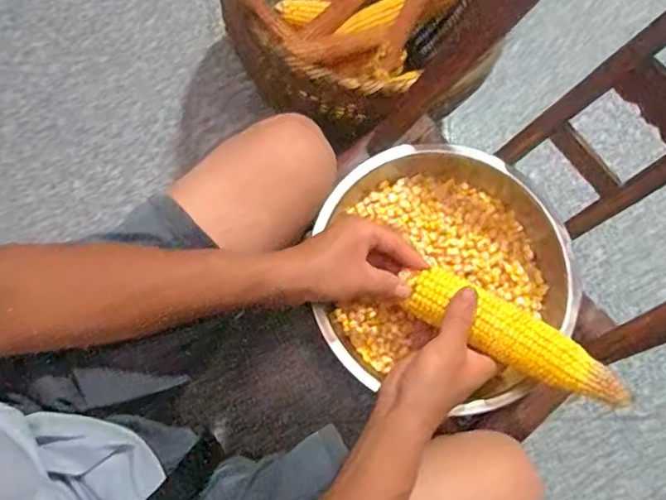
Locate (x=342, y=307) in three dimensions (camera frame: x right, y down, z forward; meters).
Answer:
(0.010, 0.060, 0.583)

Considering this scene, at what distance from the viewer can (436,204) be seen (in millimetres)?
614

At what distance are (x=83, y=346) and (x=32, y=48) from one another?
32.57 inches

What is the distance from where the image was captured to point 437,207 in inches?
24.10

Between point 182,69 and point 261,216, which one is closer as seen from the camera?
point 261,216

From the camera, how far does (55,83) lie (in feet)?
3.344

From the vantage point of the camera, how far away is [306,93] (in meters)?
0.699

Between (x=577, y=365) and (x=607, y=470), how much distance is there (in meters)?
0.523

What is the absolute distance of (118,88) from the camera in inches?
40.23

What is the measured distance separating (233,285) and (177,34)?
75.3 centimetres

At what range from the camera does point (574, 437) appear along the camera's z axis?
893 mm

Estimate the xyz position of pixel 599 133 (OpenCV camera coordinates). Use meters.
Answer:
(0.483, -0.211, 1.009)

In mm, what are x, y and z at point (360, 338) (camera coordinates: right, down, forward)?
(29, 92, 577)

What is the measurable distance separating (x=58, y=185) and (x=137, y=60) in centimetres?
27.4

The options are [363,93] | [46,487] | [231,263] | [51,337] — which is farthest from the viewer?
[363,93]

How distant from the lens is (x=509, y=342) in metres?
0.490

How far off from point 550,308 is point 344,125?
0.337 meters

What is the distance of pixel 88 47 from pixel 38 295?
798 mm

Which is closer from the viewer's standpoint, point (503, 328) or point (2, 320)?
point (2, 320)

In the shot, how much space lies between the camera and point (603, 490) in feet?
2.870

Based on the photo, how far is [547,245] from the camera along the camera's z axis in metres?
0.624

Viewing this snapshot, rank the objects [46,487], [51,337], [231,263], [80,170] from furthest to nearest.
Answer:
[80,170] → [231,263] → [51,337] → [46,487]

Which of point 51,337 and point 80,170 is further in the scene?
point 80,170
